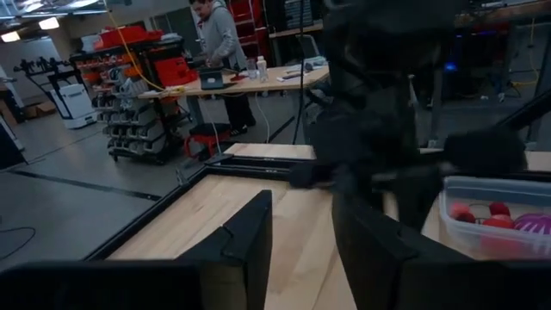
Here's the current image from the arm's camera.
[request] Which way in the onboard image, up or down, gets the tool pointing at the purple ball at x=532, y=223?
[reply] Down
[request] Estimate the left/right move needed to align the gripper with the purple ball at x=532, y=223.
[reply] 0.313 m right
[request] Can you tell how far the purple ball at x=532, y=223 is from the camera?
[reply] Roughly 0.349 m
